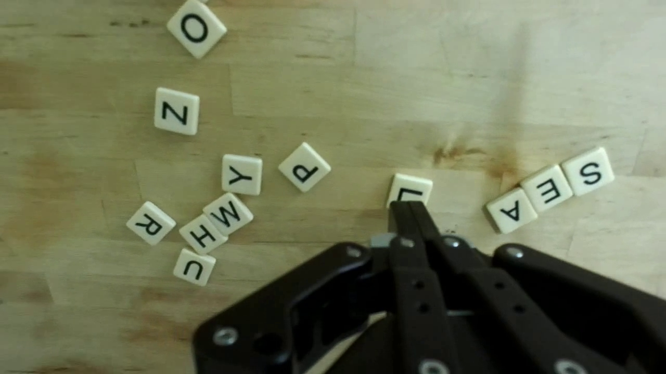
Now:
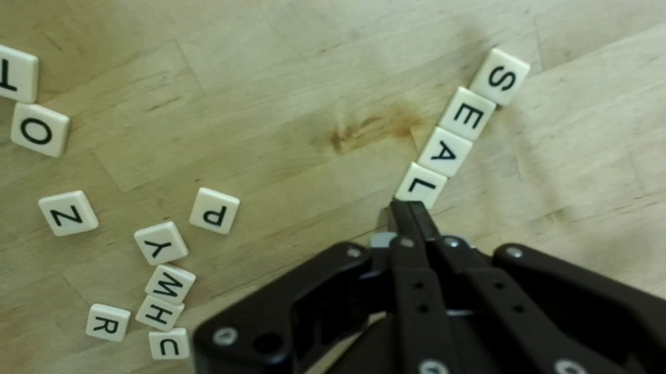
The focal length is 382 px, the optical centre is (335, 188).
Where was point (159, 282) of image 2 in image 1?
[220, 208]
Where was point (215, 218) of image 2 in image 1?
[303, 174]
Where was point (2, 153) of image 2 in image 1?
[148, 33]
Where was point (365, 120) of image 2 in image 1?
[471, 148]
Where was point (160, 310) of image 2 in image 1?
[206, 233]
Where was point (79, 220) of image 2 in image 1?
[184, 121]
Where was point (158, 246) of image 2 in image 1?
[239, 176]
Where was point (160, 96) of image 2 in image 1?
[315, 49]
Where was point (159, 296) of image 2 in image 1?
[213, 220]
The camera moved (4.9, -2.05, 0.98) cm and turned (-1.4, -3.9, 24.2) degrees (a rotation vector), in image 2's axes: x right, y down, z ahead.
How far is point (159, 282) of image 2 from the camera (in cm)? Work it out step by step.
Same point in image 1: (220, 208)
Lens distortion: small
Corrected for the turn = (220, 208) rotated by (1.4, 3.9, -24.2) degrees = (263, 238)
Shift in x = 263 - 159 = 104 px
Pixels from centre = 263 - 335 = -72 px
Depth = (focal length · move right - pixels from centre · move ahead) / shift = (382 · 4.9 - (-72) · 0.98) / 104 = (1871.8 - (-70.56)) / 104 = 1942.36 / 104 = 18.7 cm
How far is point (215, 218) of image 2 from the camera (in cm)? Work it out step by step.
Same point in image 1: (303, 174)
Lens distortion: small
Corrected for the turn = (303, 174) rotated by (1.4, 3.9, -24.2) degrees = (323, 174)
Shift in x = 323 - 215 = 108 px
Pixels from centre = 323 - 335 = -12 px
Depth = (focal length · move right - pixels from centre · move ahead) / shift = (382 · 4.9 - (-12) · 0.98) / 108 = (1871.8 - (-11.76)) / 108 = 1883.56 / 108 = 17.4 cm
